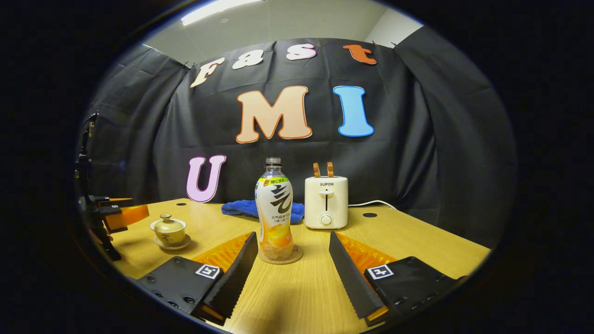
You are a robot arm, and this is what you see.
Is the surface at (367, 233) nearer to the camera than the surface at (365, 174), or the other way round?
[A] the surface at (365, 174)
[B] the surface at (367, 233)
B

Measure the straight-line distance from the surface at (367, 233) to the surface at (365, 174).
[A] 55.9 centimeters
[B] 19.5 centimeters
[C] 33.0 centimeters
C

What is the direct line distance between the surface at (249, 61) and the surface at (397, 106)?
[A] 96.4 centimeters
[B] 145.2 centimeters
A

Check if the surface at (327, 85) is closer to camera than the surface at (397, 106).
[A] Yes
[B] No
B

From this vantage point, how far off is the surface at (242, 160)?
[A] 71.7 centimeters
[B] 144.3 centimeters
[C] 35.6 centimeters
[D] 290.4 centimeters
A

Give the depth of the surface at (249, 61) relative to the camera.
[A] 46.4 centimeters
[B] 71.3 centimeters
B

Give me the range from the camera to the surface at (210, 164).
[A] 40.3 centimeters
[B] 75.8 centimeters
B

